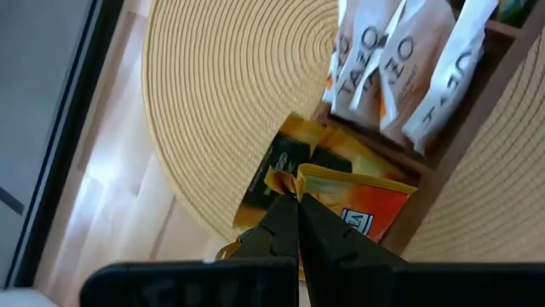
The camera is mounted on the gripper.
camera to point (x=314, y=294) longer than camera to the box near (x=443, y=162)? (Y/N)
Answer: N
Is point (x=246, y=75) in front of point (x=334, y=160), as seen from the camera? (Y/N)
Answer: N
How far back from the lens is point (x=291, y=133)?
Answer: 5.8 in
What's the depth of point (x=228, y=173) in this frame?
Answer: 9.5 in
